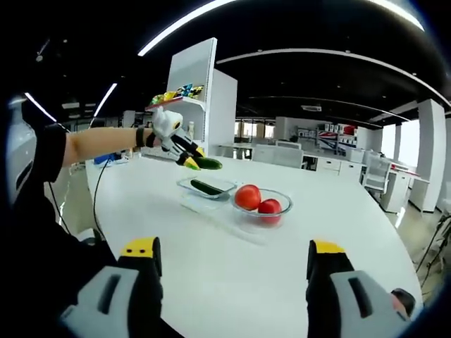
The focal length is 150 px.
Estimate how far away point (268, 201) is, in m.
0.386
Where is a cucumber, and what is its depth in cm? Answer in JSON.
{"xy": [206, 188], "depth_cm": 52.9}
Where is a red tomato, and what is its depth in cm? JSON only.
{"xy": [248, 197], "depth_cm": 37.6}
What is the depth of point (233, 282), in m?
0.199
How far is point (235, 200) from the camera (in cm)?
39.2
